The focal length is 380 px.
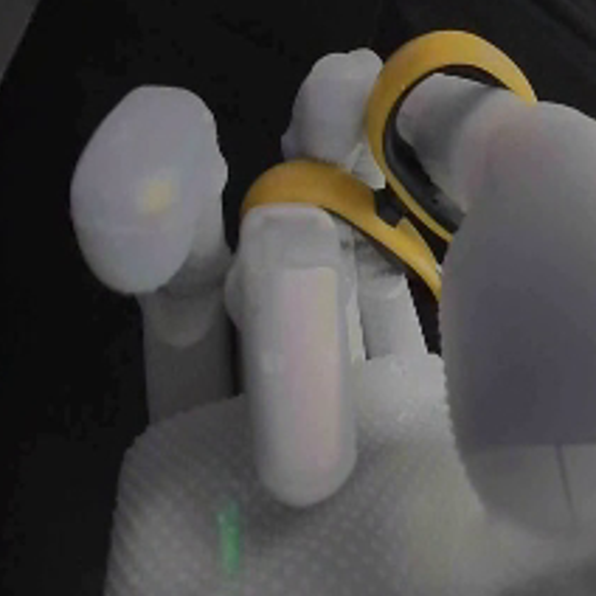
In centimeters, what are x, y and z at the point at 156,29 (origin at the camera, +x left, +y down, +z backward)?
(25.4, -32.2, -54.8)

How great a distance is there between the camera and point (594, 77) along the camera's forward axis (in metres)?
0.703

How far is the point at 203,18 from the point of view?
1.837ft

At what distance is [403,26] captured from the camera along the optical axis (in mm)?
615

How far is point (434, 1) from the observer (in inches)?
24.79

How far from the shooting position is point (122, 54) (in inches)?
21.24

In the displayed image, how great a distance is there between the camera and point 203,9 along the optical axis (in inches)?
22.04

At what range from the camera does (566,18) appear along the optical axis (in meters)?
0.693

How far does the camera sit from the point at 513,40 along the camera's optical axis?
0.660 metres

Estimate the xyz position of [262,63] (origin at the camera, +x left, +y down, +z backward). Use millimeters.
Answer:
(71, -295, -572)

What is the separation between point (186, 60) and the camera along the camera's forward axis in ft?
1.818
